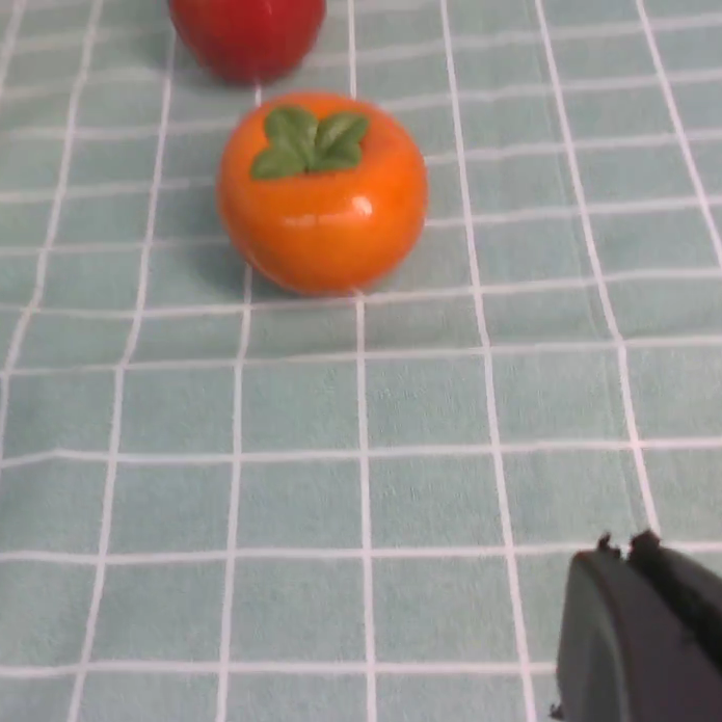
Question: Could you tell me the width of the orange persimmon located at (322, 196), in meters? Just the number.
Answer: 0.083

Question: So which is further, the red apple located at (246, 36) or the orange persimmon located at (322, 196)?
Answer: red apple

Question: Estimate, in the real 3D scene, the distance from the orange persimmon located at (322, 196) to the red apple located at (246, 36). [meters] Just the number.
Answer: 0.138

